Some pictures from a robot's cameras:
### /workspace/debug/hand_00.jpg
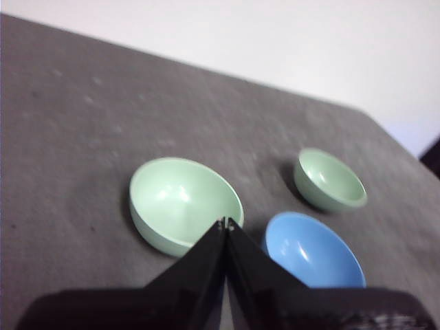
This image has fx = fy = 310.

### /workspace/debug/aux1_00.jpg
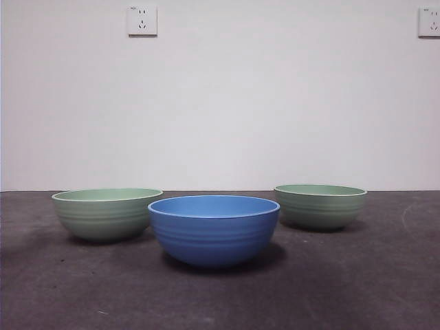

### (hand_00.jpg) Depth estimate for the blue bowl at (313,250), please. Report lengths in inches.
17.0

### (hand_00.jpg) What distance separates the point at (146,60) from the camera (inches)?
28.2

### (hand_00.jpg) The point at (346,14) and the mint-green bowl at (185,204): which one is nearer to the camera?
mint-green bowl at (185,204)

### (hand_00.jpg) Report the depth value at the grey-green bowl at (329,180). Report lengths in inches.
24.0

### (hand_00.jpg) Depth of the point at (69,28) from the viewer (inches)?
26.1

